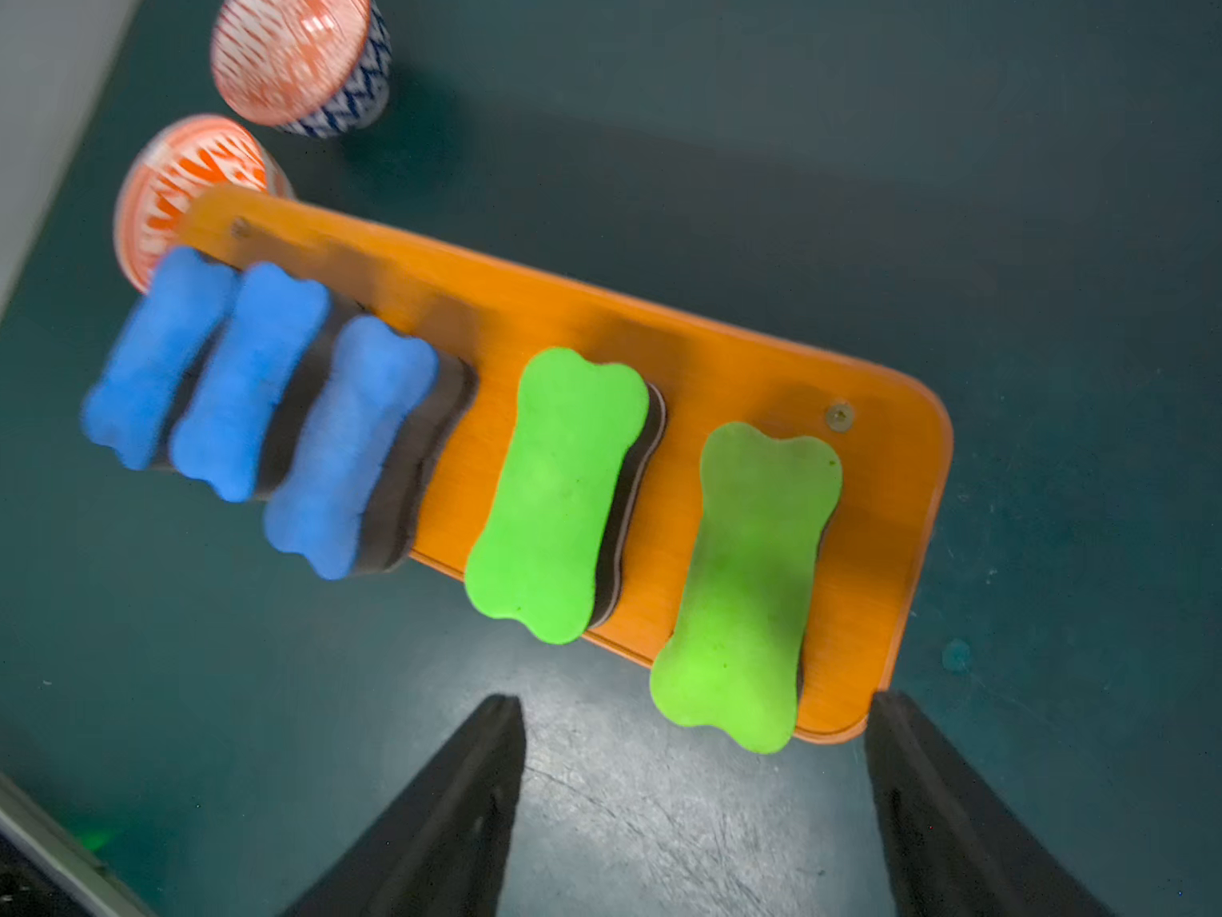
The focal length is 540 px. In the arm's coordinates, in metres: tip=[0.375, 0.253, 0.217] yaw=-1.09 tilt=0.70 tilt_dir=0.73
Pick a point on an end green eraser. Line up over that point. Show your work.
End green eraser: pixel (745, 590)
Where the gripper would land: (728, 688)
Error right in the picture ~ 0.005 m
Error up in the picture ~ 0.022 m
Picture right, in the arm's axes = (cos(yaw), sin(yaw)) = (cos(-1.09), sin(-1.09)) = (0.462, -0.887)
Picture up, in the arm's axes = (-sin(yaw), cos(yaw)) = (0.887, 0.462)
Move = error right * picture right + error up * picture up = 0.005 * (0.462, -0.887) + 0.022 * (0.887, 0.462) = (0.022, 0.006) m
Target = tip + move = (0.375, 0.253) + (0.022, 0.006) = (0.397, 0.259) m
Length of the move = sqrt(0.022**2 + 0.006**2) = 0.023 m
Lined up to begin with (within 0.02 m)? 0.023 >= 0.02, so no
